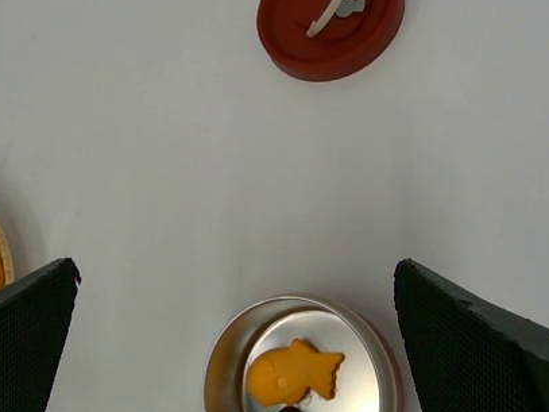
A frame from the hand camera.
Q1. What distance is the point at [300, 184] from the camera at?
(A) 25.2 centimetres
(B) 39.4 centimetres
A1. B

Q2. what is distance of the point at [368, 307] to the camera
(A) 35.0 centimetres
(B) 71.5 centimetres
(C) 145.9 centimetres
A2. A

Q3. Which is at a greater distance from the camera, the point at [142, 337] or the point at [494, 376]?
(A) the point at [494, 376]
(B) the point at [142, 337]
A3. B

